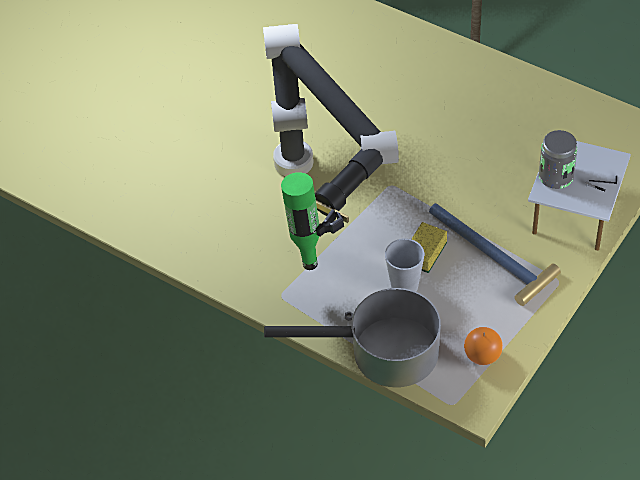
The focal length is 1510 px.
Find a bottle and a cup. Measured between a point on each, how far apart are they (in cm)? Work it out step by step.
Bottle: at (302, 215), depth ≈ 284.6 cm
Cup: at (404, 263), depth ≈ 304.3 cm
Offset in the image plane ≈ 22.3 cm
Depth offset = 304.3 - 284.6 = 19.7 cm
Straight-line distance = sqrt(offset in the image plane^2 + depth offset^2) = sqrt(22.3^2 + 19.7^2) = 29.8 cm
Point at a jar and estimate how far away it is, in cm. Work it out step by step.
Location: (558, 159)
Edges: (554, 188), (561, 130)
Span in the image = sqrt((561 - 554)^2 + (188 - 130)^2) = 58 px
Actual span ≈ 12.0 cm
Depth = focal length * actual span / span in the image = 1510 * 12.0 / 58 = 312.4 cm
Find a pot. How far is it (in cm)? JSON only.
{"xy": [385, 336], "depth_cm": 297.6}
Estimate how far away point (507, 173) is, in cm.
322.7
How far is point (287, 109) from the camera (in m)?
3.120
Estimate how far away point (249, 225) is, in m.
3.171
